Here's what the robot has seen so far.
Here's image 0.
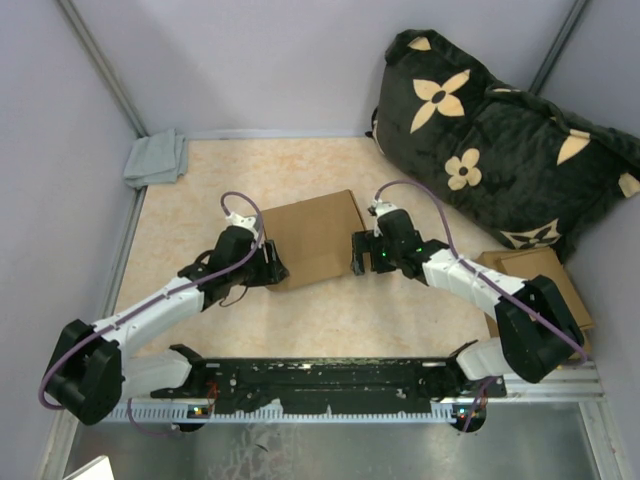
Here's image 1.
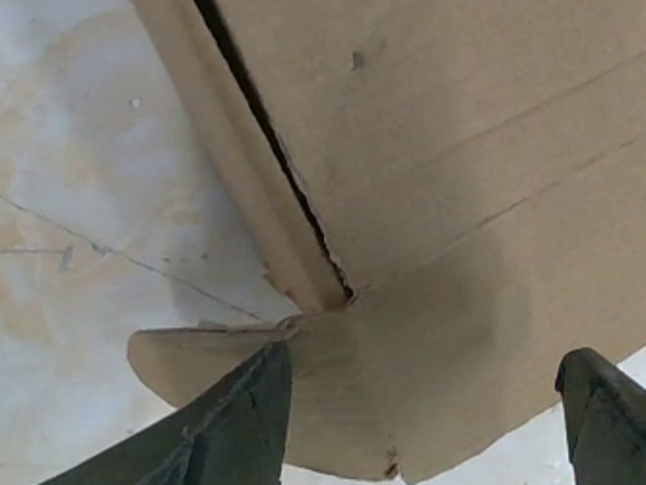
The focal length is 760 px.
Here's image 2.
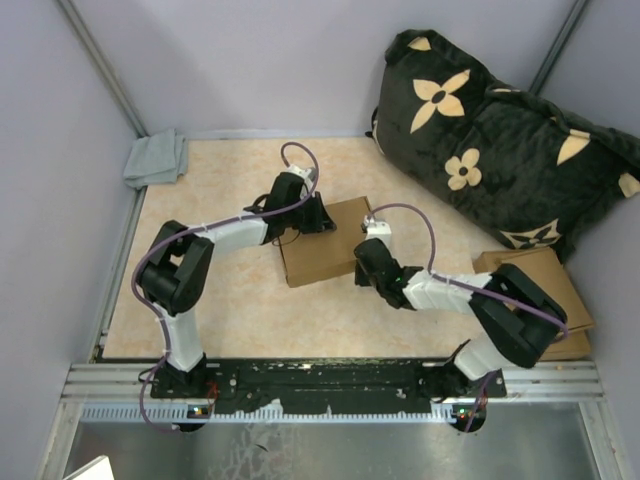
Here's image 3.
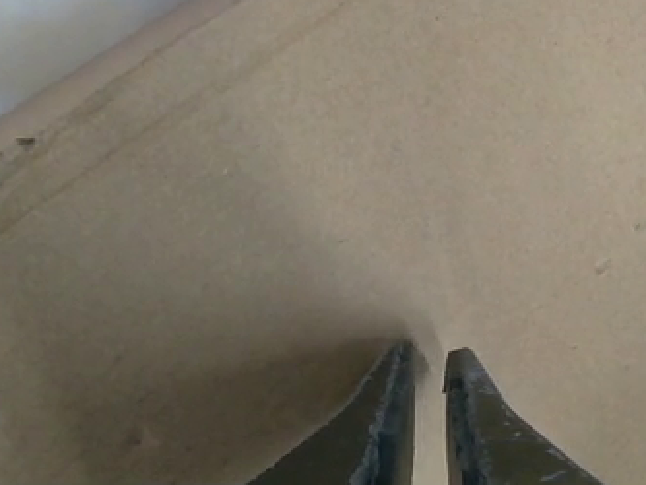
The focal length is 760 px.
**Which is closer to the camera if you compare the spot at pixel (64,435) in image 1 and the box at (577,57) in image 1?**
The box at (577,57) in image 1

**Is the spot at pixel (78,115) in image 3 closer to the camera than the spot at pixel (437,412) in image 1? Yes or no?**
Yes

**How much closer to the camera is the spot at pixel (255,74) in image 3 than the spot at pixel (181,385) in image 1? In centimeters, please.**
5.4 centimeters

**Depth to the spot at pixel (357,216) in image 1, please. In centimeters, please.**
13.0 centimeters

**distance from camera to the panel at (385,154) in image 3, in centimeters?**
14.4 centimeters

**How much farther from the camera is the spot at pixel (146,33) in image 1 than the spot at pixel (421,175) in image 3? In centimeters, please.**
3.7 centimeters

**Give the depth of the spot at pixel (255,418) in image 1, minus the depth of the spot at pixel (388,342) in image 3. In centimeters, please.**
-2.4 centimeters

